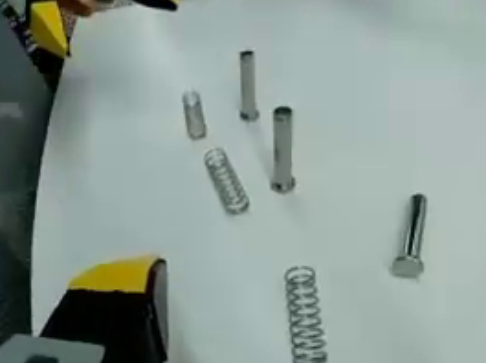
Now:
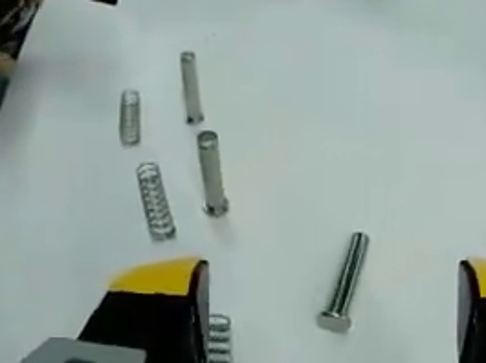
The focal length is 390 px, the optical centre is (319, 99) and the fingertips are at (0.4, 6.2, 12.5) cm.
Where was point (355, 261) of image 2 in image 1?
[417, 217]
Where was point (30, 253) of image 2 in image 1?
[100, 238]
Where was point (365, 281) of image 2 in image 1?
[428, 236]
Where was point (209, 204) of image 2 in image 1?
[277, 182]
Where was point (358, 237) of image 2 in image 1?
[418, 198]
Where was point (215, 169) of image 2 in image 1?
[287, 146]
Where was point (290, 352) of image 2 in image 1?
[366, 300]
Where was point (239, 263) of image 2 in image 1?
[312, 227]
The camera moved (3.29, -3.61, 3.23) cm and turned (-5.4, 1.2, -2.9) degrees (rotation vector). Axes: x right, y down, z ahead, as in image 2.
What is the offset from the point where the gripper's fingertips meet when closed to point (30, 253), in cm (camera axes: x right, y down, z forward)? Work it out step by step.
Same point in image 1: (100, 238)
Lens distortion: too large to triangulate
Depth by eye ≈ 17.4 cm
Right of the camera ≈ -17.6 cm
Down from the camera ≈ 9.4 cm
Offset = (right, down, depth) − fingertips = (-17.6, 9.4, 17.4) − (0.4, 6.2, 12.5) = (-18.0, 3.2, 4.9) cm
Between the fingers? no
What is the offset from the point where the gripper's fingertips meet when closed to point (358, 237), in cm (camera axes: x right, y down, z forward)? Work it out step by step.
Same point in image 1: (418, 198)
Lens distortion: small
Corrected for the turn = (418, 198) rotated by (5.4, -1.2, 2.9) degrees = (403, 164)
Parallax in y = 164 − 237 = -73 px
Pixels from centre = 164 − 99 = 65 px
Depth = (focal length × move down − pixels from centre × move ahead) / parallax = (390 × (-3.61) − 65 × 3.23) / (-73) = (-1407.9 − 209.95) / (-73) = -1617.85 / (-73) = 22.2 cm
Right of the camera ≈ 2.3 cm
Down from the camera ≈ 8.3 cm
Offset = (right, down, depth) − fingertips = (2.3, 8.3, 22.2) − (0.4, 6.2, 12.5) = (1.9, 2.1, 9.7) cm
Between the fingers? no
